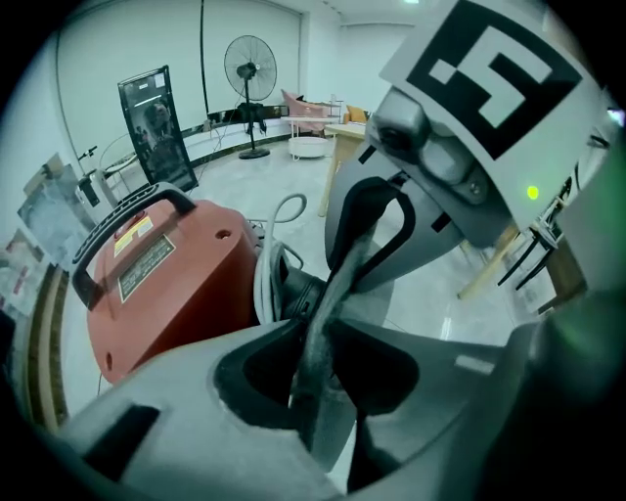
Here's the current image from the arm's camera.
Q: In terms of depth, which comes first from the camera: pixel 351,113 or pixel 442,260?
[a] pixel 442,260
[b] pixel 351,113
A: a
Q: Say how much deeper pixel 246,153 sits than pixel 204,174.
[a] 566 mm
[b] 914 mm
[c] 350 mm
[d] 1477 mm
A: c
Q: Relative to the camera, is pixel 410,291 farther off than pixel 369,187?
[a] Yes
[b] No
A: a
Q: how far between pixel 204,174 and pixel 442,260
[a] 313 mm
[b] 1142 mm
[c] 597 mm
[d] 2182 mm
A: d
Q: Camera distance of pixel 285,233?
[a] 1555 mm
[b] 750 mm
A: b
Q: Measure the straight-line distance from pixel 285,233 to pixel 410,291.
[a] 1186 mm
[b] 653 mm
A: b
